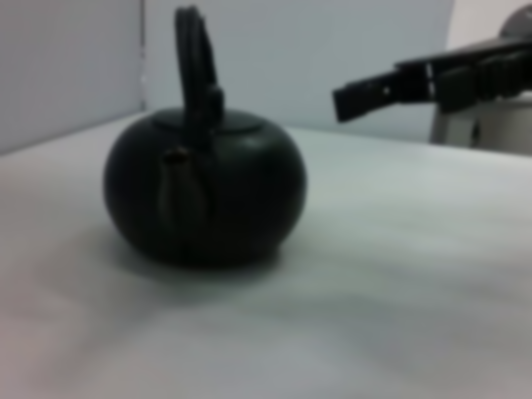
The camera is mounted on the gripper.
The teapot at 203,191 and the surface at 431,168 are 381 mm apart.
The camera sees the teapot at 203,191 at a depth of 305 mm.
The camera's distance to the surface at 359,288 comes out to 356 mm.
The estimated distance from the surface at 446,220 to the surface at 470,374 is 210 mm.
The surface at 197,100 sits 331 mm from the camera.
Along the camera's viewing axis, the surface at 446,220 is 475 mm out.
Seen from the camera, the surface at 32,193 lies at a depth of 477 mm.
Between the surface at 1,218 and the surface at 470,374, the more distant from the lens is the surface at 1,218.
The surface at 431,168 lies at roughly 624 mm from the camera.
